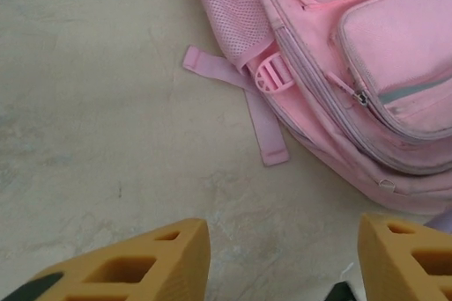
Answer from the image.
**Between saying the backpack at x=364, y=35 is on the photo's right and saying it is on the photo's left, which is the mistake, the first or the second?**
the second

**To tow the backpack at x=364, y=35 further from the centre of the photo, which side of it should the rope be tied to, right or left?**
right

